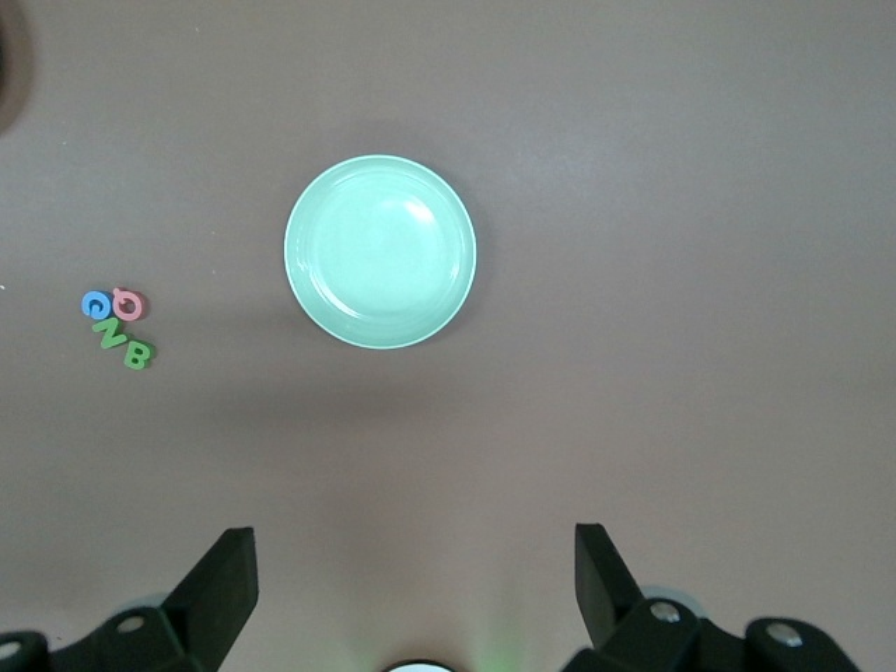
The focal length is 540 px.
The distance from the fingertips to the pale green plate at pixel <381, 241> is 44.8 centimeters.
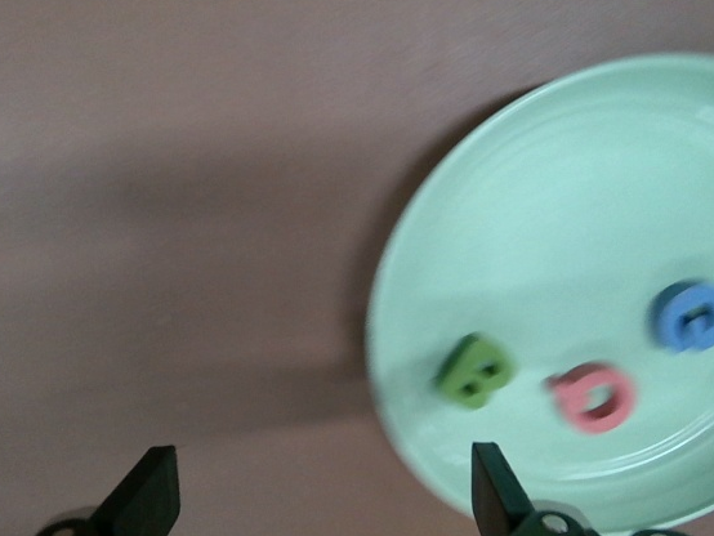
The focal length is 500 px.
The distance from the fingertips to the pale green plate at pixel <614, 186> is 15.0 centimeters.
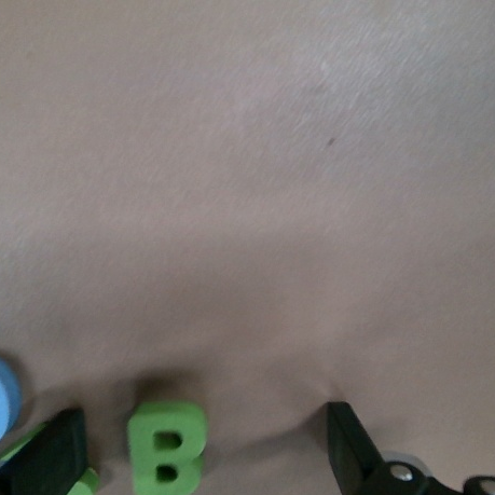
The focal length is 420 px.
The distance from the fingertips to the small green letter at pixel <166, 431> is 2.6 centimeters.
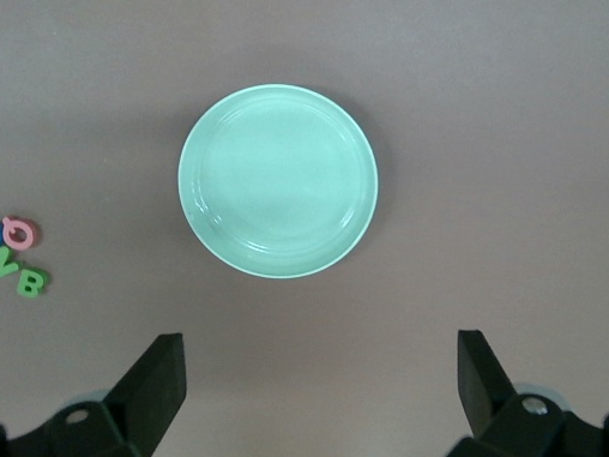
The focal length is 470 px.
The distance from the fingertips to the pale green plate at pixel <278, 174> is 32.8 centimeters.
